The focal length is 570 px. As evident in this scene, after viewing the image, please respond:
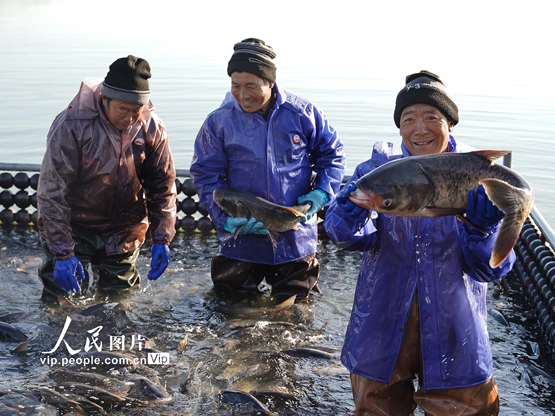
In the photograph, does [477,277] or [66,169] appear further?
[66,169]

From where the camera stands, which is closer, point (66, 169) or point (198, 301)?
point (66, 169)

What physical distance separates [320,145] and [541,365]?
8.57 ft

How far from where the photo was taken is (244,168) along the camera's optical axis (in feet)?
16.2

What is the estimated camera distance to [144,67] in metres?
4.90

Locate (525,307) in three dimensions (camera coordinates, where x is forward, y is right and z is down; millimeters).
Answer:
(5750, 2495, 1001)

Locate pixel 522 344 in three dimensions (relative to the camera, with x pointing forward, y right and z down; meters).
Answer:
(5.03, 2.16, 1.20)

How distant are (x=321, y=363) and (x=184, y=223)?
3.47m

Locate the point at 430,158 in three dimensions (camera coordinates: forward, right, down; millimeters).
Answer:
(2537, 677, -218)

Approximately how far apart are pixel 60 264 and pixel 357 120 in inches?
458

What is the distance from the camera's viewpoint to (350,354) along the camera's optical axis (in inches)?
119

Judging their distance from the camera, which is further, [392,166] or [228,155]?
[228,155]

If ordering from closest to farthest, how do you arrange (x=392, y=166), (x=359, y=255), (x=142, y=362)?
(x=392, y=166), (x=142, y=362), (x=359, y=255)

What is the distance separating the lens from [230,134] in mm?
4883

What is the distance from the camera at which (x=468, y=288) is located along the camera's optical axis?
114 inches

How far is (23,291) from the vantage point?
19.2 ft

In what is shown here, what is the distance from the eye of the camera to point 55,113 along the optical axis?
1506cm

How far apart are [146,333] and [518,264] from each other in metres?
4.04

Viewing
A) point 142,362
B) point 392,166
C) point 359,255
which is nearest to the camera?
point 392,166

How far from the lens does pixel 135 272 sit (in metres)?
5.79

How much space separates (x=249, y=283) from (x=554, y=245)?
2855mm

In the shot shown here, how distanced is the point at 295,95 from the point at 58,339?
2.93 m

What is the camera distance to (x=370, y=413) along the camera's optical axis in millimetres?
2934
